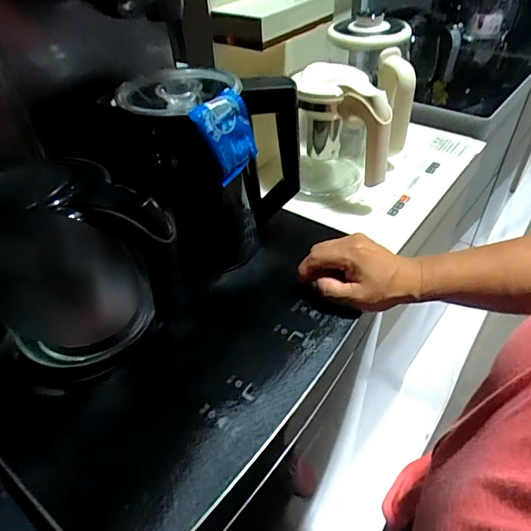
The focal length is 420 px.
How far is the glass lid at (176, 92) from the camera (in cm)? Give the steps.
Opposite edges: (111, 102), (242, 85)
Real span: about 12.4 cm
Span in the image = sqrt((242 - 111)^2 + (102 - 85)^2) = 132 px
Distance from the camera = focal length * real span / span in the image = 420 * 12.4 / 132 = 39.5 cm
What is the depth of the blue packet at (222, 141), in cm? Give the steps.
Opposite edges: (205, 102), (240, 174)
Real span: about 7.2 cm
Span in the image = sqrt((240 - 205)^2 + (174 - 102)^2) = 80 px
Distance from the camera = focal length * real span / span in the image = 420 * 7.2 / 80 = 37.8 cm
